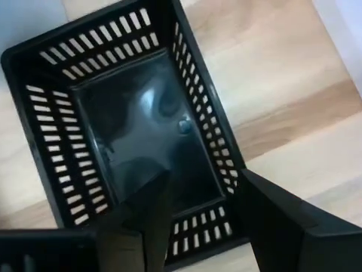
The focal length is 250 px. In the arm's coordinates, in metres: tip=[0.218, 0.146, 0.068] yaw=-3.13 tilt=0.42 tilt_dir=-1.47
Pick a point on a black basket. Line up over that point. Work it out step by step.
Black basket: at (127, 136)
Going straight down, the gripper lands at: (199, 170)
Error right in the picture: about -0.058 m
Error up in the picture: about 0.027 m
Picture right, in the arm's axes = (cos(yaw), sin(yaw)) = (cos(-3.13), sin(-3.13)) = (-1.000, -0.012)
Picture up, in the arm's axes = (-sin(yaw), cos(yaw)) = (0.012, -1.000)
Move = error right * picture right + error up * picture up = -0.058 * (-1.000, -0.012) + 0.027 * (0.012, -1.000) = (0.058, -0.026) m
New position = tip + move = (0.218, 0.146) + (0.058, -0.026) = (0.276, 0.120) m
Length of the move = sqrt(0.058^2 + (-0.026)^2) = 0.064 m
Already lined up (within 0.02 m)? 0.064 >= 0.02, so no
